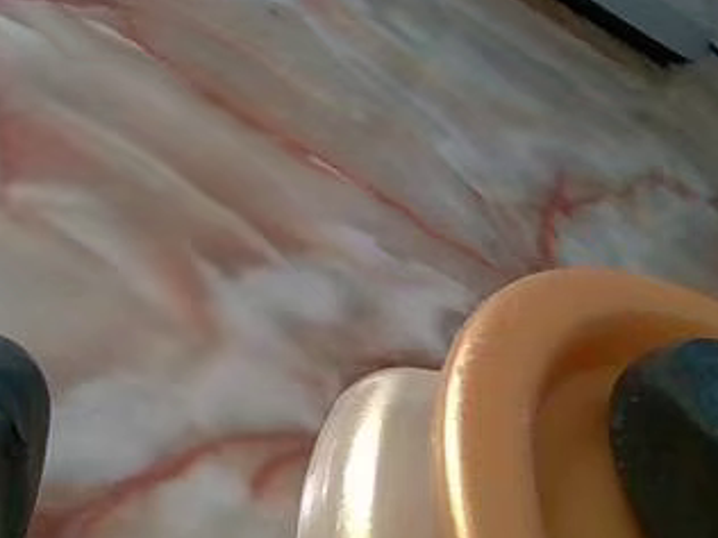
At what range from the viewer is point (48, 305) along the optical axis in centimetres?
15.8

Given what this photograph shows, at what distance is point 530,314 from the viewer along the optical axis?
11.4 cm

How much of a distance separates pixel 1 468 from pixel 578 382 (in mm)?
71

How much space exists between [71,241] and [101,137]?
0.042m

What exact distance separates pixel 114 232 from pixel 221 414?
0.049 meters

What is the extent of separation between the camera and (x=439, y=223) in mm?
271

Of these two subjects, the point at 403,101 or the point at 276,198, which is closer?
the point at 276,198

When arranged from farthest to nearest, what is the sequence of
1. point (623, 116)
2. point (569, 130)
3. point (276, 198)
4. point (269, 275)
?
1. point (623, 116)
2. point (569, 130)
3. point (276, 198)
4. point (269, 275)

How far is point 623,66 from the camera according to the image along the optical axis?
582mm

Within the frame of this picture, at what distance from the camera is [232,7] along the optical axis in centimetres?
31.2

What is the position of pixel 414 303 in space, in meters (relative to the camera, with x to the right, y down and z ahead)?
(0.013, 0.009, 0.228)

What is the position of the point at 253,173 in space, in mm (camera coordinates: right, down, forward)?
(-27, -24, 234)

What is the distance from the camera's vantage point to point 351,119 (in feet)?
0.968

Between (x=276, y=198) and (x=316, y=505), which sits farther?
(x=276, y=198)

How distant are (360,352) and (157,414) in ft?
0.193

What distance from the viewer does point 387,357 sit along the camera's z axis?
203 mm

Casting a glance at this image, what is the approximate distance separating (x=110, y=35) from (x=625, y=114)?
320 mm

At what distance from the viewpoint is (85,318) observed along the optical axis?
161mm

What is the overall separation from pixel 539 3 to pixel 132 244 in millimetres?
464

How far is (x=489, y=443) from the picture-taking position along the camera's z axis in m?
0.090

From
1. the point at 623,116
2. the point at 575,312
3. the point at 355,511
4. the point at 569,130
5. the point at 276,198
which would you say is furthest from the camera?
the point at 623,116

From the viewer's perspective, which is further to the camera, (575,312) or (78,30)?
(78,30)

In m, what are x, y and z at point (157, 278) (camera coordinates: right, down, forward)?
(-0.040, 0.002, 0.181)
